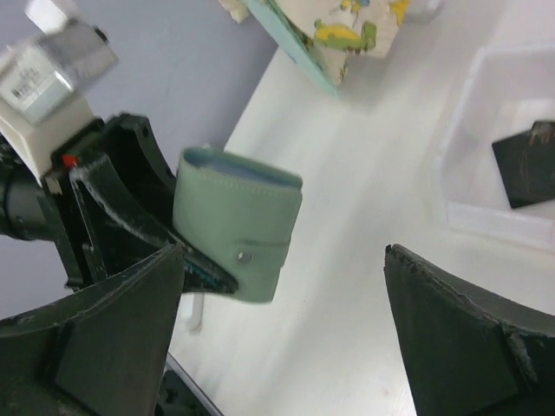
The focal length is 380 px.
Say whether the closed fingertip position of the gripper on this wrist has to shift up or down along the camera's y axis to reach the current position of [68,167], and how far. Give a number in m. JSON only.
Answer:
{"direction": "up", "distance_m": 0.038}

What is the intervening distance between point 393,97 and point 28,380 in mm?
539

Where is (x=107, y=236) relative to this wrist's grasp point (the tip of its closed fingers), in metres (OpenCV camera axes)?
(-0.099, -0.001, 0.065)

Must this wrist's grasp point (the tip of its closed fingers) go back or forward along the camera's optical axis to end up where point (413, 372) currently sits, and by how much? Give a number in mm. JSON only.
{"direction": "back", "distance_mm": 33}

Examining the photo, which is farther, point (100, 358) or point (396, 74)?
point (396, 74)

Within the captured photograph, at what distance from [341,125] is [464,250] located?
0.27 meters

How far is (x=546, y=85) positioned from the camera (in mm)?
366

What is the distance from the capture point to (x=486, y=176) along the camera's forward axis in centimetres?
39.3

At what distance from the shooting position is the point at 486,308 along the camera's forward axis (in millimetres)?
82

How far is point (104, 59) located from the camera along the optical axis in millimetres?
180

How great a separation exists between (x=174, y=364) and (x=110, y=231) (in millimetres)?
447

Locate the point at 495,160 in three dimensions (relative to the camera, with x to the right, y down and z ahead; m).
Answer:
(0.233, -0.050, 0.392)

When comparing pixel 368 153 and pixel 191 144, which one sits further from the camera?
pixel 191 144

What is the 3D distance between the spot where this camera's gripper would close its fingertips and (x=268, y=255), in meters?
0.08

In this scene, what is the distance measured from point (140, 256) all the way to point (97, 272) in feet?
0.09

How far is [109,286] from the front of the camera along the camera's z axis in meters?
0.10

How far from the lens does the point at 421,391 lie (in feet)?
0.36

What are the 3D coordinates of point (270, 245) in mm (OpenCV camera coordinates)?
(-4, 23, 227)

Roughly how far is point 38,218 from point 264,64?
27.42 inches

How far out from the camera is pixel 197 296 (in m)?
0.60

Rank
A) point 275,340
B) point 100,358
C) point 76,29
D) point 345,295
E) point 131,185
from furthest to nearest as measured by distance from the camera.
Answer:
point 275,340 → point 345,295 → point 131,185 → point 76,29 → point 100,358

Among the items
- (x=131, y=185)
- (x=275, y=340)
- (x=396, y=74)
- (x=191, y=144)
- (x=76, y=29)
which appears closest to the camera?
(x=76, y=29)

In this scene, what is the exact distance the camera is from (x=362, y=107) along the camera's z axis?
55.7cm

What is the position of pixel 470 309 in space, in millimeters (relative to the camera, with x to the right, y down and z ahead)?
(43, 23, 82)

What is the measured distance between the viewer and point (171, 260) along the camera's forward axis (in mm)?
133

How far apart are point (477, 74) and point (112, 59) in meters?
0.34

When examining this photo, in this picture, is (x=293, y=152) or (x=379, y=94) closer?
(x=379, y=94)
